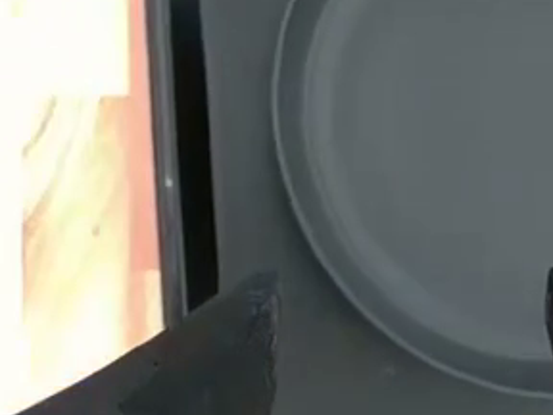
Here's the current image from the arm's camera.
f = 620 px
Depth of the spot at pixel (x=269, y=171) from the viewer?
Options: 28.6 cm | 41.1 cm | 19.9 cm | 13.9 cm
28.6 cm

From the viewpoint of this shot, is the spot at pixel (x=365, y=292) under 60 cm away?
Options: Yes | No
Yes

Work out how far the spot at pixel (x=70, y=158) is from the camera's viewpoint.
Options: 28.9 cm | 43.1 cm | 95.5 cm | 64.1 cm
28.9 cm

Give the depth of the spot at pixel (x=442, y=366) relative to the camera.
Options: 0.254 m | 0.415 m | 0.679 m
0.254 m

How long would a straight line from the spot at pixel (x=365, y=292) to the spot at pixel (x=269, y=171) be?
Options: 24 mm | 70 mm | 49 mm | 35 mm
70 mm

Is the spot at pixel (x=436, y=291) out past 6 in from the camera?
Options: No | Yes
Yes

